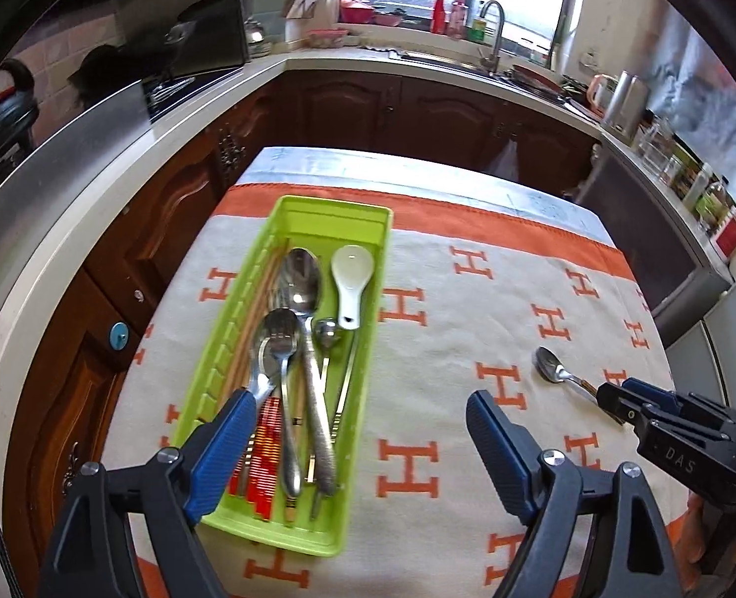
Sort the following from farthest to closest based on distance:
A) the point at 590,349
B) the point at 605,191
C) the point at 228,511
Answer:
the point at 605,191
the point at 590,349
the point at 228,511

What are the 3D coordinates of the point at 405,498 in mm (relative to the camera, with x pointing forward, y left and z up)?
(186, -29, -145)

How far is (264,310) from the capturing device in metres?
0.261

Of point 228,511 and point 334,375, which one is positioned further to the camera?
point 334,375

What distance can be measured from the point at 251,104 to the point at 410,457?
0.781 meters

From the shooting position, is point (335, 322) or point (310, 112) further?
point (310, 112)

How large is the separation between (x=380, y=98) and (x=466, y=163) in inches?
14.72

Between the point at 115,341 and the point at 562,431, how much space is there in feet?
1.716

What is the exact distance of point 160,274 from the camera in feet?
1.315

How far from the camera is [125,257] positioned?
1.010ft

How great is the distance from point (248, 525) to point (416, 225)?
1.150 ft

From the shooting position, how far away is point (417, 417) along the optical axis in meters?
0.227

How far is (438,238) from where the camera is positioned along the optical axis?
0.357m

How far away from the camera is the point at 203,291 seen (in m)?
0.277

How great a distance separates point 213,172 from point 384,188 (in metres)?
0.356

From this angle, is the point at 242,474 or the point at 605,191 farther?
the point at 605,191

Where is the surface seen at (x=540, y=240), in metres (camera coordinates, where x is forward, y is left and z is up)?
(0.387, -0.251, 0.087)

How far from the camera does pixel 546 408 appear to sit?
0.237 meters

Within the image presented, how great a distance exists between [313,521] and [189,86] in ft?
2.673

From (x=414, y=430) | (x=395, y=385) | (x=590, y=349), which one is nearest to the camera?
(x=414, y=430)

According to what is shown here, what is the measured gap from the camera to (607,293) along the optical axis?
34.4 centimetres

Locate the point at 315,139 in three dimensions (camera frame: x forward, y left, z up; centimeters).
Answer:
(92.4, 17.4, 54.5)

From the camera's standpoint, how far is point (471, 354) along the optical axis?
26.6 centimetres
